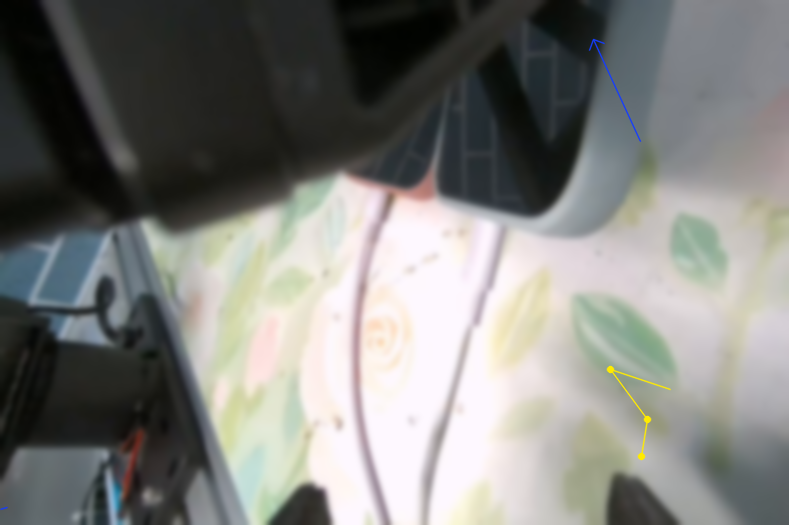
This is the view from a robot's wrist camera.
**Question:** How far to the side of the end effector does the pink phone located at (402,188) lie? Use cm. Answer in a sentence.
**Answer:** The lateral offset of the pink phone located at (402,188) from the gripper fingertips is 2.5 centimetres to the left.

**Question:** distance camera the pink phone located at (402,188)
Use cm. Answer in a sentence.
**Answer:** The photo places the pink phone located at (402,188) at a depth of 20.1 centimetres.

